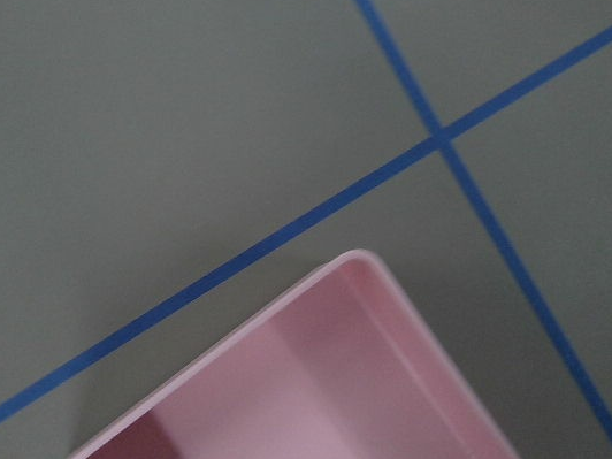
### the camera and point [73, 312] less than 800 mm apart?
Yes

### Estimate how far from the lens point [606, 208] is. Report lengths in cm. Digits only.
38.7

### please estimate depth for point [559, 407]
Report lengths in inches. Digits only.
15.0

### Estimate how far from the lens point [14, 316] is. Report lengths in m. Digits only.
0.351

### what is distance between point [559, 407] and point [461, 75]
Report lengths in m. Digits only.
0.242

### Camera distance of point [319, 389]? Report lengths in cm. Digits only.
36.3

